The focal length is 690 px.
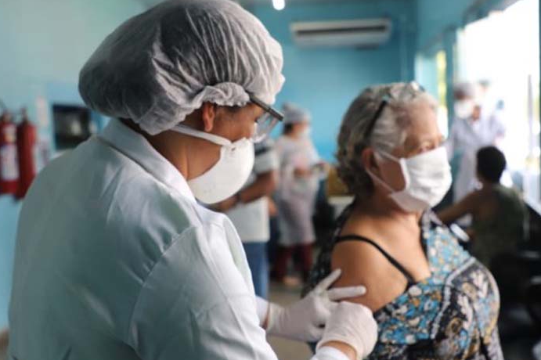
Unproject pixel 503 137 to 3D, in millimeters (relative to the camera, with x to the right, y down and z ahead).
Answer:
(1734, -319, 5071)

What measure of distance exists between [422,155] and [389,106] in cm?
13

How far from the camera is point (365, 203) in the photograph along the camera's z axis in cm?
145

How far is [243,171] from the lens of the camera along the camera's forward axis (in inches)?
46.0

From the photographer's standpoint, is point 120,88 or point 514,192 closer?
point 120,88

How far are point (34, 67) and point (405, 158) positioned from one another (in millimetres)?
4386

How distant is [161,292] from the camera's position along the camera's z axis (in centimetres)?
77

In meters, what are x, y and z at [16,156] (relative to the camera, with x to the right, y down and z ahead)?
(-1.68, -0.15, 4.66)

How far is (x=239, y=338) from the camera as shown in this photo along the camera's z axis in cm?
77

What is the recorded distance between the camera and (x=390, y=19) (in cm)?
874

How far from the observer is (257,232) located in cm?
371

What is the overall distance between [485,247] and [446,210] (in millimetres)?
256

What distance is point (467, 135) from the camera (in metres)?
5.21

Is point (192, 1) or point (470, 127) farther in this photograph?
point (470, 127)

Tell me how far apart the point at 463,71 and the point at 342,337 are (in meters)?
5.33

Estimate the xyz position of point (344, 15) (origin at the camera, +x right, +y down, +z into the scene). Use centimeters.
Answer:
(96, -213, 894)

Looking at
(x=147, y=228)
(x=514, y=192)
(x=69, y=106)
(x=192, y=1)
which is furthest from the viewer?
(x=69, y=106)

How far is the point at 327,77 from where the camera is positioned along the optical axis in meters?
9.02

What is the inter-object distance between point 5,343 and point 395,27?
20.7 feet

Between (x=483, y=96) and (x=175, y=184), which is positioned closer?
(x=175, y=184)

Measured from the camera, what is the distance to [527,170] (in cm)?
443

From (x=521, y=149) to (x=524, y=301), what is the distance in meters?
2.11

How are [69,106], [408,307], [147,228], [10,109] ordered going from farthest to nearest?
1. [69,106]
2. [10,109]
3. [408,307]
4. [147,228]
